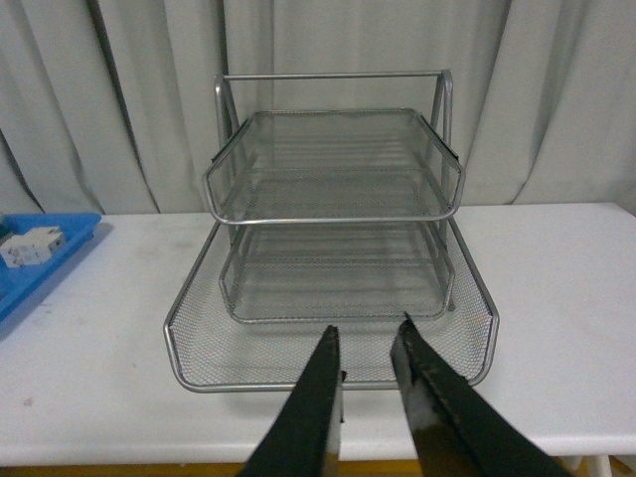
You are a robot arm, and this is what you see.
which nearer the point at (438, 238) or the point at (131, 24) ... the point at (438, 238)
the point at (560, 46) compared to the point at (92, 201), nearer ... the point at (560, 46)
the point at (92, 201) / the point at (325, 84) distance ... 470 mm
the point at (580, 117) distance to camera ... 617 mm
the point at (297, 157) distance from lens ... 687 mm
